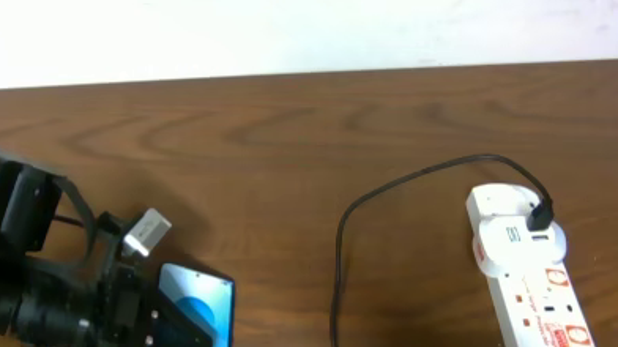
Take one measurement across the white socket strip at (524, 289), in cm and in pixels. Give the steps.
True size ≈ 6.9 cm
Edge pixels: (493, 299), (570, 276)
Apparent size = √((570 - 493)² + (299 - 276)²) = 80 px
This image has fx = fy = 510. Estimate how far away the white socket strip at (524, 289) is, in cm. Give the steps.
Distance from the camera = focal length × true size / apparent size = 510 × 6.9 / 80 = 44.0 cm
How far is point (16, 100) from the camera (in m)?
0.675
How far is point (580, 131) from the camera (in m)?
0.561
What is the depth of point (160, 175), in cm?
58.1
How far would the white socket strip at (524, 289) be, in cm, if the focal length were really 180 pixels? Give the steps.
Distance from the camera = focal length × true size / apparent size = 180 × 6.9 / 80 = 15.5 cm
